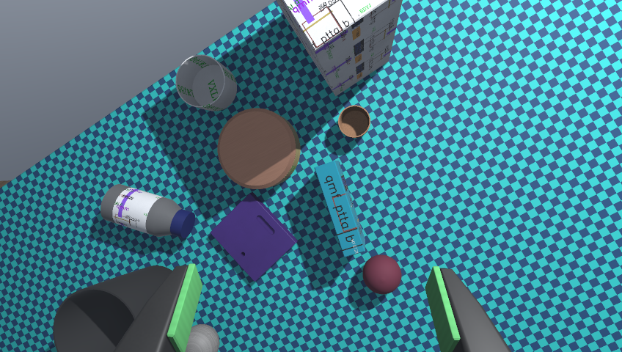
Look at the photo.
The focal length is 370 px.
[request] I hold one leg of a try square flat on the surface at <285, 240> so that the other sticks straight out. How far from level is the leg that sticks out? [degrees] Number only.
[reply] 89
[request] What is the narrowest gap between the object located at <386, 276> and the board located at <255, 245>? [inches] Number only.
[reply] 3.0
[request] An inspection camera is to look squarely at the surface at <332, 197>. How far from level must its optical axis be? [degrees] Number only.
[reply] 90
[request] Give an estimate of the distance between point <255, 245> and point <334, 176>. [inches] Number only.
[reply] 5.1
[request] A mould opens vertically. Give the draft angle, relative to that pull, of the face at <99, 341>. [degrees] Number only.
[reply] 4
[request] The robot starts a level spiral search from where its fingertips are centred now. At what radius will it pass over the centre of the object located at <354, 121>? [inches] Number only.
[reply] 3.4
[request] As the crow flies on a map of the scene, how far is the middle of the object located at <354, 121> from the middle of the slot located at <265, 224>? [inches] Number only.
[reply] 5.8
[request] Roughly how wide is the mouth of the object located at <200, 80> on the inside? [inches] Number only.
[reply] 2.1
